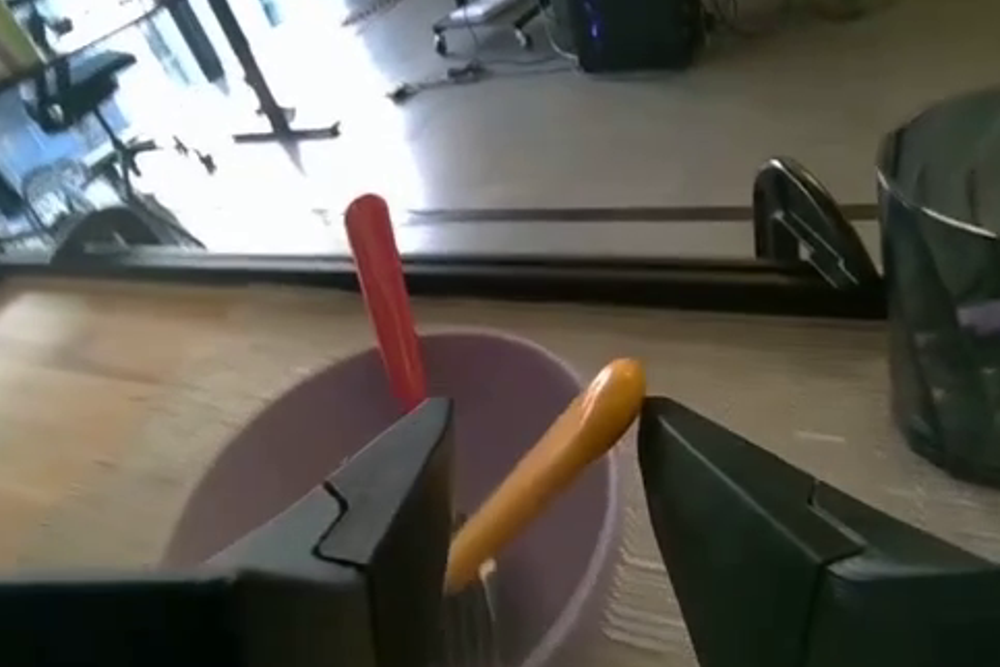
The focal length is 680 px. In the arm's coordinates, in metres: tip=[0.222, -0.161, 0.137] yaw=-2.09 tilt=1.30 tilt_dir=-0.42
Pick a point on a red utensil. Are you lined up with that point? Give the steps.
Red utensil: pixel (381, 328)
Spot straight below the gripper: below the image
Error right in the image ≈ -0.077 m
Error up in the image ≈ 0.124 m
Image right, in the arm's axes = (cos(yaw), sin(yaw)) = (cos(-2.09), sin(-2.09)) = (-0.496, -0.868)
Image up, in the arm's axes = (-sin(yaw), cos(yaw)) = (0.868, -0.496)
Move = error right × image right + error up × image up = -0.077 × (-0.496, -0.868) + 0.124 × (0.868, -0.496) = (0.146, 0.005) m
Target = tip + move = (0.222, -0.161) + (0.146, 0.005) = (0.368, -0.156) m
Length of the move = √(0.146² + 0.005²) = 0.146 m
Lined up (within 0.02 m)? 0.146 ≥ 0.02, so no
